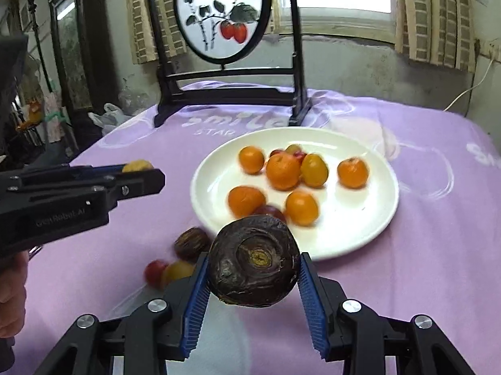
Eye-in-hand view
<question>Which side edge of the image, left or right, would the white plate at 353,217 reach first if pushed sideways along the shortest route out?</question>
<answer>Right</answer>
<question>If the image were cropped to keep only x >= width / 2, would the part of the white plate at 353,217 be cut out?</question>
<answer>No</answer>
